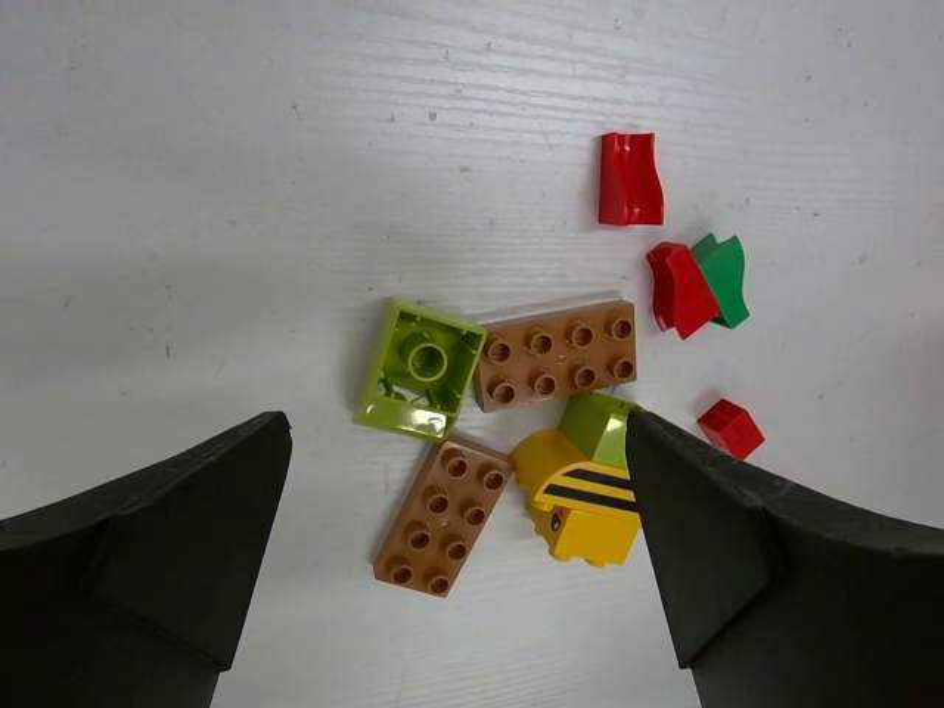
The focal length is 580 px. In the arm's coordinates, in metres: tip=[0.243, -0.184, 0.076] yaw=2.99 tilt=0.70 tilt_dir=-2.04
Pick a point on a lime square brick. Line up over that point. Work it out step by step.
Lime square brick: pixel (428, 353)
Where the gripper would land: (423, 380)
Offset right in the image ≈ 0.003 m
Offset up in the image ≈ 0.009 m
Image right, in the arm's axes = (cos(yaw), sin(yaw)) = (cos(2.99), sin(2.99)) = (-0.989, 0.151)
Image up, in the arm's axes = (-sin(yaw), cos(yaw)) = (-0.151, -0.989)
Move = offset right × image right + offset up × image up = 0.003 × (-0.989, 0.151) + 0.009 × (-0.151, -0.989) = (-0.004, -0.008) m
Goal = tip + move = (0.243, -0.184) + (-0.004, -0.008) = (0.239, -0.192) m
Length of the move = √((-0.004)² + (-0.008)²) = 0.009 m
Lined up to begin with (within 0.02 m)? 0.009 < 0.02, so yes
